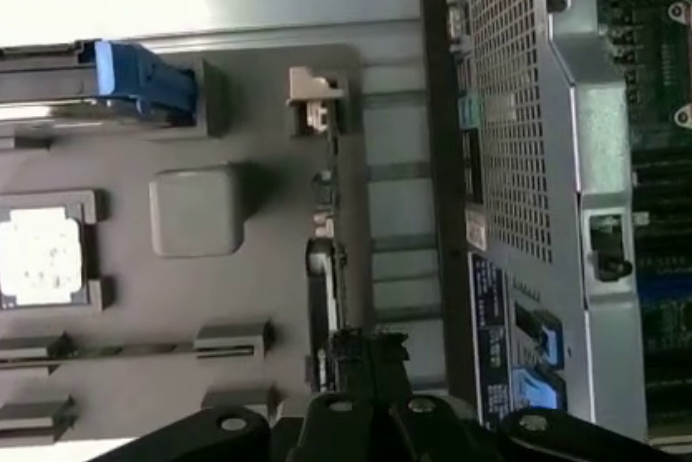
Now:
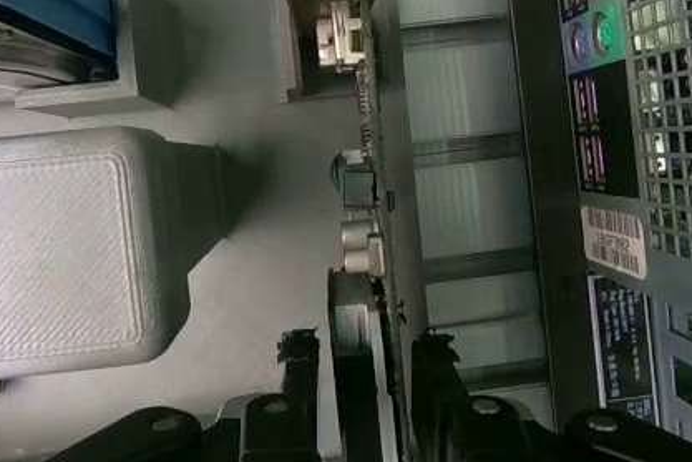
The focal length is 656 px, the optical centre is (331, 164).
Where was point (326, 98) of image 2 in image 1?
[312, 138]
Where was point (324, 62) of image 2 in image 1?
[310, 123]
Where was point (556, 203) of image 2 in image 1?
[450, 206]
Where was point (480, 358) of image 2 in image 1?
[404, 301]
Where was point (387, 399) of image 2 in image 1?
[332, 300]
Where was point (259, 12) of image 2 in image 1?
[276, 82]
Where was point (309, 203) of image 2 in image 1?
[301, 200]
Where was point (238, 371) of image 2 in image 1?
[253, 300]
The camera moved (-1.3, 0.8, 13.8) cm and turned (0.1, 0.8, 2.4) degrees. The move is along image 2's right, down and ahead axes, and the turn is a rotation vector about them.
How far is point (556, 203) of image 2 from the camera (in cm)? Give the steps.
In image 1: (450, 206)
Lens distortion: small
Corrected for the turn = (450, 206) rotated by (-0.1, -0.8, -2.4) degrees = (442, 202)
Shift in x = 442 - 556 = -114 px
Pixels from centre = 442 - 331 = 111 px
Depth = (focal length × move right - pixels from centre × move ahead) / shift = (656 × (-1.3) - 111 × 13.8) / (-114) = (-852.8 - 1531.8) / (-114) = -2384.6 / (-114) = 20.9 cm
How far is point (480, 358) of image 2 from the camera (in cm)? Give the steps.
In image 1: (404, 301)
Lens distortion: small
Corrected for the turn = (404, 301) rotated by (-0.1, -0.8, -2.4) degrees = (400, 299)
Shift in x = 400 - 480 = -80 px
Pixels from centre = 400 - 331 = 69 px
Depth = (focal length × move right - pixels from centre × move ahead) / shift = (656 × (-1.3) - 69 × 13.8) / (-80) = (-852.8 - 952.2) / (-80) = -1805 / (-80) = 22.6 cm
